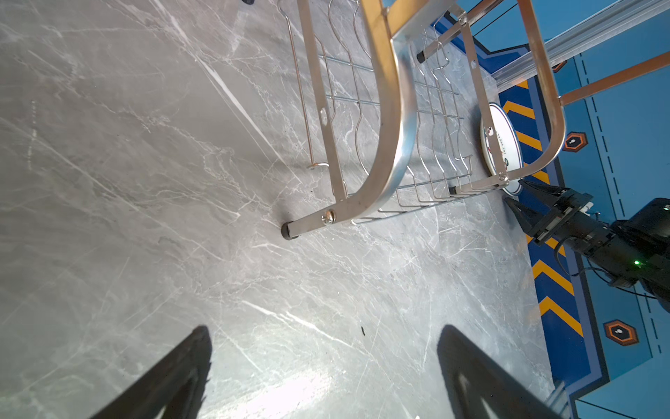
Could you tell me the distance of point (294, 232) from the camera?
20.7 centimetres

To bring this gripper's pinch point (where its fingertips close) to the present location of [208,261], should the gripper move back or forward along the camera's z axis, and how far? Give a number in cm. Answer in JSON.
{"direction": "forward", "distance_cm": 8.9}

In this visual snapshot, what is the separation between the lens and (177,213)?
0.579 feet

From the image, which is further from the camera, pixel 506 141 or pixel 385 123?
pixel 506 141

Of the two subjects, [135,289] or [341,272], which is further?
[341,272]

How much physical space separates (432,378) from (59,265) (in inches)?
14.97

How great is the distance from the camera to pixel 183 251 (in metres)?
0.17

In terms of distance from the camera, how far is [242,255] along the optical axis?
0.20 metres

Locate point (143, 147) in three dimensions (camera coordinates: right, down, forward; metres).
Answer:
(-0.134, -0.040, 0.171)

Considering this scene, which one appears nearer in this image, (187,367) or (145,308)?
(187,367)

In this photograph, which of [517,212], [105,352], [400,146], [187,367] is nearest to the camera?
[187,367]

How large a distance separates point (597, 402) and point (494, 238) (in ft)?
1.38

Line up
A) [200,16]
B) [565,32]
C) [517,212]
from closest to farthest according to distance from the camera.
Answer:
[200,16] < [517,212] < [565,32]

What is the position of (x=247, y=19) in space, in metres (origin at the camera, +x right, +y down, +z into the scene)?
(-0.080, -0.175, 0.236)

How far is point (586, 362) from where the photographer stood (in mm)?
520

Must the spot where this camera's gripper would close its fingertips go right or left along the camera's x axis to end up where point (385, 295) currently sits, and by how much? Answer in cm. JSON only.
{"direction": "right", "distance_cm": 7.1}

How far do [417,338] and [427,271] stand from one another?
0.272 ft

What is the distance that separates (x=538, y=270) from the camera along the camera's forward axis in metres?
0.59

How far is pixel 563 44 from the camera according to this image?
0.55 meters

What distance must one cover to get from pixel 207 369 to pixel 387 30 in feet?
0.48

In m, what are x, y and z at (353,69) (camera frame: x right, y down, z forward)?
(0.035, -0.165, 0.305)

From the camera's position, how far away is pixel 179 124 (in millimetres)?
187

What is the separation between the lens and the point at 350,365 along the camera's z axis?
0.24m

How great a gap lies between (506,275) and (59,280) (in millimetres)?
621

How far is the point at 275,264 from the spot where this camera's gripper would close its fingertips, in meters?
0.13

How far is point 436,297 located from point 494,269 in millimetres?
200

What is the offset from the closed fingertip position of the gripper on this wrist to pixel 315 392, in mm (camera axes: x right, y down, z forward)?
(-9, 108, 119)
